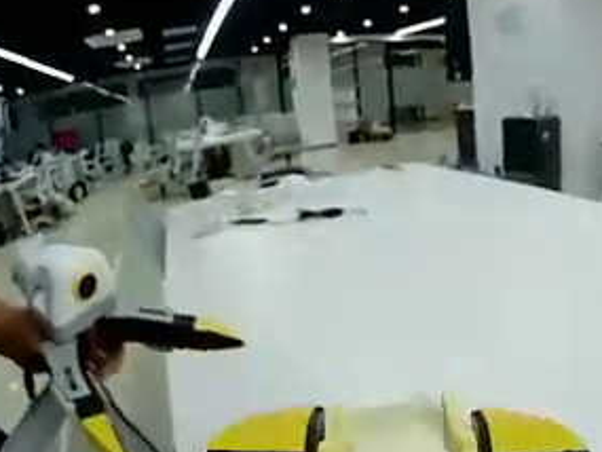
i need the depth for the spot at <89, 328>
1: 0.21m 2: 0.36m
Answer: 2
which is nearer, the spot at <510, 220> or the spot at <98, 153>
1: the spot at <98, 153> 2: the spot at <510, 220>
Answer: 2
What's the depth to the spot at <106, 134>?
1: 6.09m 2: 1.62m 3: 3.14m
Answer: 1
what is distance of the spot at <482, 144> to the camera
1: 2.04m 2: 5.55m 3: 9.17m 4: 3.36m
Answer: 4
closer to camera: the spot at <438, 239> or the spot at <480, 26>?
1: the spot at <438, 239> 2: the spot at <480, 26>
Answer: 1
How long would a straight line from the spot at <89, 328> to the spot at <510, 220> be?
1: 3.24m 2: 1.04m 3: 2.22m 4: 1.52m
Answer: 2
Please estimate how far the spot at <438, 239> lies from the spot at <106, 134>.
1: 3.41m 2: 6.15m
Answer: 2
